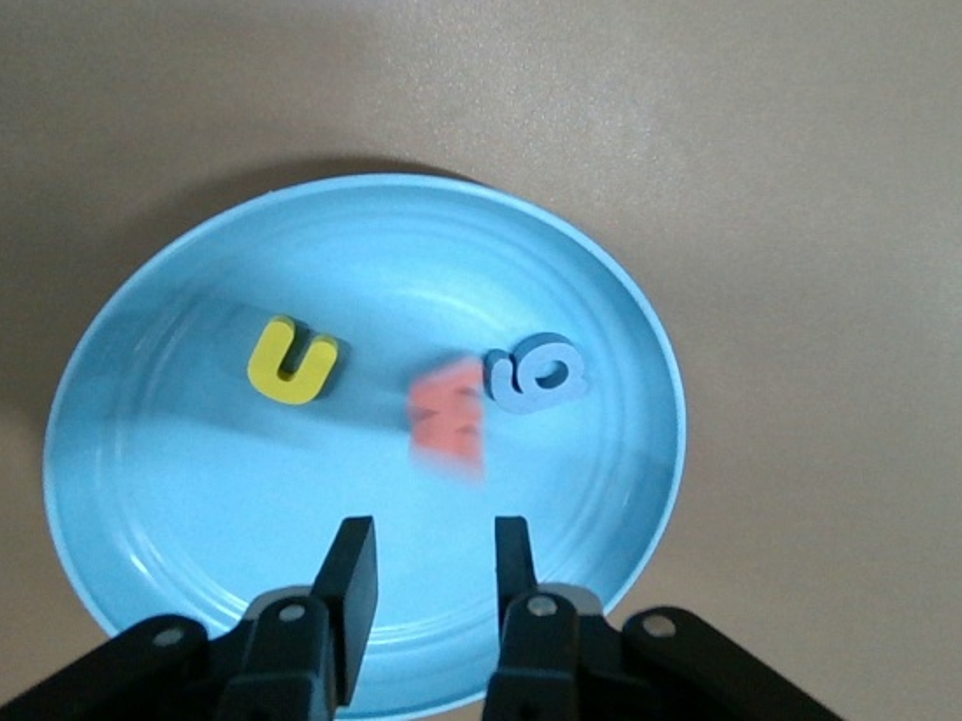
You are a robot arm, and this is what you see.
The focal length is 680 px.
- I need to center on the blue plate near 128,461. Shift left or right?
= left
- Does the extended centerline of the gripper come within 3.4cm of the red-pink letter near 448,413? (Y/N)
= Y
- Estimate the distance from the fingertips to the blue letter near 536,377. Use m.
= 0.079
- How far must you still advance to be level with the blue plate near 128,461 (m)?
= 0.044
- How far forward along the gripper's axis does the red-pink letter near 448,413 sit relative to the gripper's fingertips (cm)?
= 6.7
